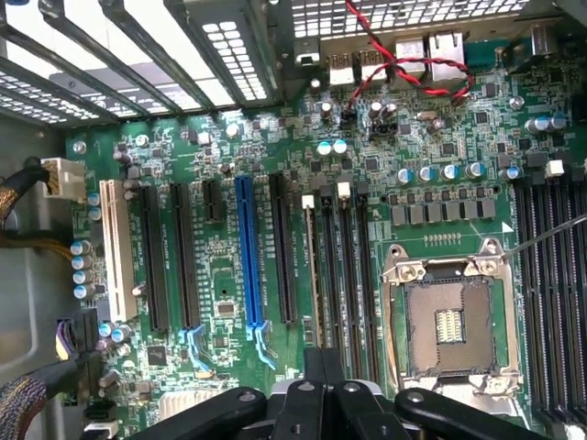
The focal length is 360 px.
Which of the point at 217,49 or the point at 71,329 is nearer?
the point at 217,49

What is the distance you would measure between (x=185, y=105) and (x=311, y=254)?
4.56 inches

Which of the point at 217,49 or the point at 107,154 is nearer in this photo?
the point at 217,49

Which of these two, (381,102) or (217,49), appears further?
(381,102)

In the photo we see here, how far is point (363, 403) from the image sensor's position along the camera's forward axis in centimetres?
9.1

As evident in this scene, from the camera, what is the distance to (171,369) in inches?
9.02

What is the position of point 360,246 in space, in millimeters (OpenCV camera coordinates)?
(41, 13, 215)

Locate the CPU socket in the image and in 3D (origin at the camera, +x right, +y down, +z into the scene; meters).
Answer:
(448,321), at (0.094, 0.058, 0.216)

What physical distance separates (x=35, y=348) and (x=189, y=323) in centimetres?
8.7

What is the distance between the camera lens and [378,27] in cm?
17.9

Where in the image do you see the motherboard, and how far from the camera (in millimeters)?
(439, 156), 216 millimeters

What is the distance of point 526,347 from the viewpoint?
0.699ft

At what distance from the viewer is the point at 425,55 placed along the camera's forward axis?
0.628ft

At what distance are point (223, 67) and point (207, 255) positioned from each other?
0.371 feet

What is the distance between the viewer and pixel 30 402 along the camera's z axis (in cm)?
15.7

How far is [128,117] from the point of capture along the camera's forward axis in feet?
0.737

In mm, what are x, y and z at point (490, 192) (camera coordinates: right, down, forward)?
(118, -19, 214)

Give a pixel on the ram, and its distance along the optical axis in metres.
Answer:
(315,276), 0.214 metres

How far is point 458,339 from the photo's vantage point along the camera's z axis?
216 mm

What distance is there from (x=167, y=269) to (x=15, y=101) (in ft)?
0.391
